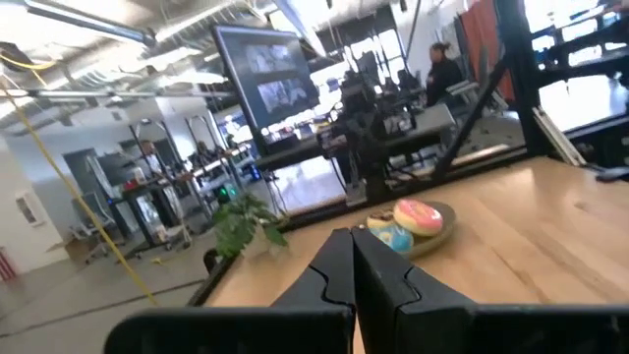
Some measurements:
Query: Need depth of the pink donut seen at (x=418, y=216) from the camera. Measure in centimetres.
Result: roughly 51.2 centimetres
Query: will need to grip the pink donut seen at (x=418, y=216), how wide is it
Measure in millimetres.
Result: roughly 84 millimetres
